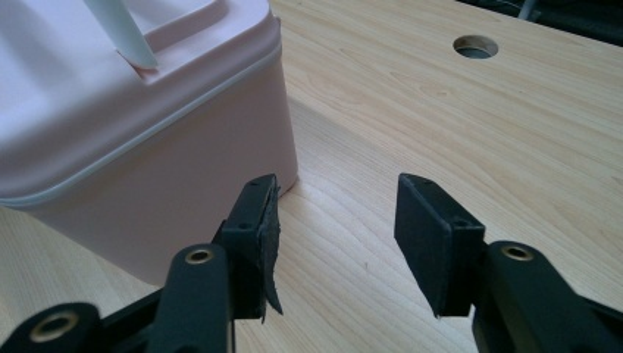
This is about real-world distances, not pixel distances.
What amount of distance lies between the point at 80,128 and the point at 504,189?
0.930ft

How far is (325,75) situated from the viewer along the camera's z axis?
365 mm

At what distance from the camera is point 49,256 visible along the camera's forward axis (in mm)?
258

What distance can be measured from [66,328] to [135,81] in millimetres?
108

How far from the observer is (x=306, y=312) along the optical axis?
0.706 feet

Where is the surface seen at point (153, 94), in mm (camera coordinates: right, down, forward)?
(-69, -36, 140)

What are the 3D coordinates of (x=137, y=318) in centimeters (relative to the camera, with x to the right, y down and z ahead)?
(-3.5, 2.9, 6.4)

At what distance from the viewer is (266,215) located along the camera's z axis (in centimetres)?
8.2

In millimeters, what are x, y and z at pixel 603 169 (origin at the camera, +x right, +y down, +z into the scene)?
(240, -5, 260)

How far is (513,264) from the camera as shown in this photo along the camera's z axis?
6.3 centimetres

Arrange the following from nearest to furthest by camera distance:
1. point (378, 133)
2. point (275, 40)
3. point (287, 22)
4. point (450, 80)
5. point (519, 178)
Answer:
point (275, 40) → point (519, 178) → point (378, 133) → point (450, 80) → point (287, 22)

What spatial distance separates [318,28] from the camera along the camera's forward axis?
427mm

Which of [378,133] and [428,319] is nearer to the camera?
[428,319]

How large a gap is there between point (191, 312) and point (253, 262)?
0.020 m

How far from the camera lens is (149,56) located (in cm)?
13.3

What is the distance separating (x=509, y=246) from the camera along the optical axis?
0.068 metres

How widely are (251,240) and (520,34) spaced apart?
0.447 metres

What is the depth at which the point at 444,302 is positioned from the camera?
7.5 centimetres

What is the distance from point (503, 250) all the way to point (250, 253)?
0.054 meters

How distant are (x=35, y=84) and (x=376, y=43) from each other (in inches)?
13.95

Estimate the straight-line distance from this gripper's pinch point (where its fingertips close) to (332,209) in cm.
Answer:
15.0

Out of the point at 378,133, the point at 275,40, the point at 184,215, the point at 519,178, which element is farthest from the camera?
the point at 378,133

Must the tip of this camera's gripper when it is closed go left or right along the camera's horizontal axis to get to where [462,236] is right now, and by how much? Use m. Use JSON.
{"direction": "right", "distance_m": 0.024}

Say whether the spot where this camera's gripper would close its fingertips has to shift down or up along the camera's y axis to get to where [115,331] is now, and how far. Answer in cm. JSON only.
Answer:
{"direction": "down", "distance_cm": 2.4}

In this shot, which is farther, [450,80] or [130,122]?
[450,80]

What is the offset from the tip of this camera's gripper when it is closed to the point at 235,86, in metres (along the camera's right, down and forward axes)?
(-0.048, -0.053, 0.054)

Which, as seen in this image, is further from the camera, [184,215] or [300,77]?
[300,77]
